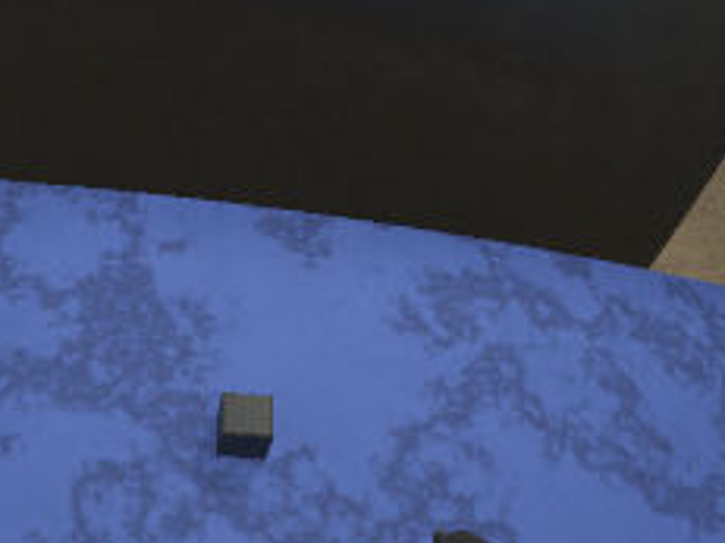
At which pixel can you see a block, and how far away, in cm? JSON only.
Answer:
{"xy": [243, 425], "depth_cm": 28.5}

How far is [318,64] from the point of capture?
71.2 cm

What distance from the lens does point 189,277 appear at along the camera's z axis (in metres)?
0.372

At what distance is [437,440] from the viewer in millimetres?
342

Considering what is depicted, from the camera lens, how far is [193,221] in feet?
1.339

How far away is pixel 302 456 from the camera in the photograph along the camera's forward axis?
0.310 m

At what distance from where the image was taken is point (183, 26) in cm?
65.1
